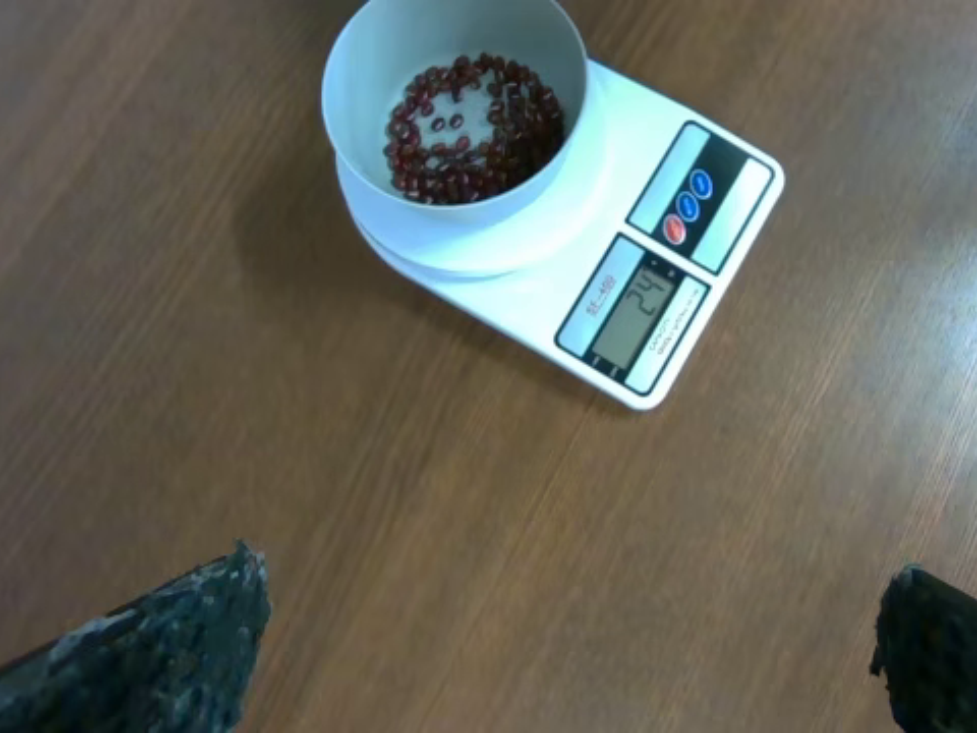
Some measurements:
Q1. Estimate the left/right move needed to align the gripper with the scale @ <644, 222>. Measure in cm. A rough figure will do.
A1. 3 cm right to line up with the scale @ <644, 222>.

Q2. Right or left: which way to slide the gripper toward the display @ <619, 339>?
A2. Hmm, right.

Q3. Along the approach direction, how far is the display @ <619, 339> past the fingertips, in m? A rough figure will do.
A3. Roughly 0.24 m ahead of the tips.

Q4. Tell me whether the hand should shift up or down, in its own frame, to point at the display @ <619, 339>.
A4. In the gripper frame, the vertical direction toward the display @ <619, 339> is down.

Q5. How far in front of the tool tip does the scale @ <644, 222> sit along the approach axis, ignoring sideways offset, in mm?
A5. I'd say 271 mm.

